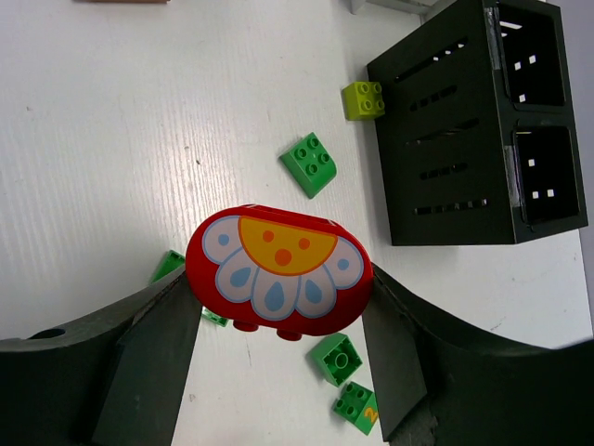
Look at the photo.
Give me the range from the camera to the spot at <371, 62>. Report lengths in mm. I'd say 363 millimetres.
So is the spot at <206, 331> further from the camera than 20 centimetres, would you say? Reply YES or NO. YES.
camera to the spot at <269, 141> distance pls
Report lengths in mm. Its depth is about 315 millimetres.
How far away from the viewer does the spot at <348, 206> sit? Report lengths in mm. 350 millimetres from the camera.
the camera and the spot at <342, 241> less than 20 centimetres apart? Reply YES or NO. YES.
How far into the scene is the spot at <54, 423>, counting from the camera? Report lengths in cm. 6.1 centimetres.
